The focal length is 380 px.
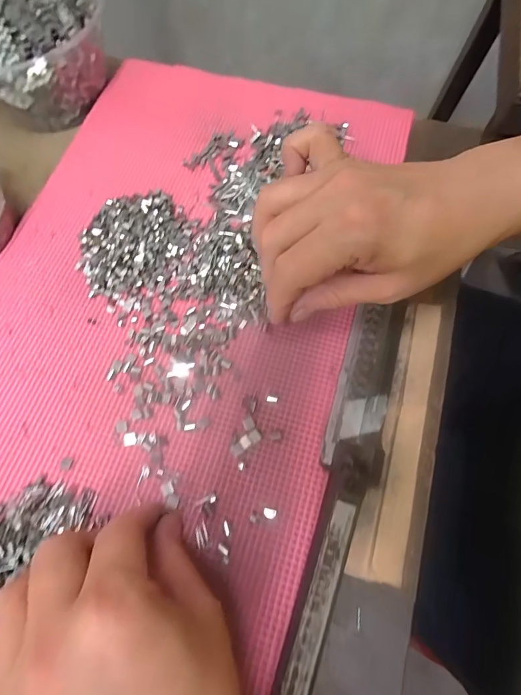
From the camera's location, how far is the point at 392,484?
0.232m

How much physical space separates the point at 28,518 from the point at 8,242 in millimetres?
197

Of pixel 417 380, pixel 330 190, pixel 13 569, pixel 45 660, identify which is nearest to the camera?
pixel 45 660

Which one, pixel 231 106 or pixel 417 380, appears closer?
pixel 417 380

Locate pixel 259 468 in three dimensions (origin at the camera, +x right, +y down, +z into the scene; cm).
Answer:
(-0.1, 7.0, 22.4)

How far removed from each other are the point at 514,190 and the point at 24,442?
30.3 centimetres

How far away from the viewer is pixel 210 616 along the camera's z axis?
0.155 meters

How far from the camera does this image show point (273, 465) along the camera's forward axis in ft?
0.737

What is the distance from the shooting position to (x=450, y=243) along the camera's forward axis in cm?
17.7

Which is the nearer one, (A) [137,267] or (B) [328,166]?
(B) [328,166]

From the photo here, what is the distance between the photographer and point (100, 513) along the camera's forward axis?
21.5 centimetres

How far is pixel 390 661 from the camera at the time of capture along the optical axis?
20.4 cm

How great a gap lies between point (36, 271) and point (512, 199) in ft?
0.989

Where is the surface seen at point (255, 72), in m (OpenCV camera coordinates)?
(-0.014, -0.789, 1.043)

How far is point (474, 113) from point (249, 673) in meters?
0.860

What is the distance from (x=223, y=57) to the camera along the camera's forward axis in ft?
3.286

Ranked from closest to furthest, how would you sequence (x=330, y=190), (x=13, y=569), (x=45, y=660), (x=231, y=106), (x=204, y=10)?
1. (x=45, y=660)
2. (x=330, y=190)
3. (x=13, y=569)
4. (x=231, y=106)
5. (x=204, y=10)

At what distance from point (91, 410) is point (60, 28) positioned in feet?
0.985

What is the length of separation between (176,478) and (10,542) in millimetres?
91

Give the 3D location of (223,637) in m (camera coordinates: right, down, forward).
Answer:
(-0.014, 0.112, 0.152)

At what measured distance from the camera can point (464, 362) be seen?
0.435 m

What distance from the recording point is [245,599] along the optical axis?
0.659 ft

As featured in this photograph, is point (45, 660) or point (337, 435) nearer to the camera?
point (45, 660)
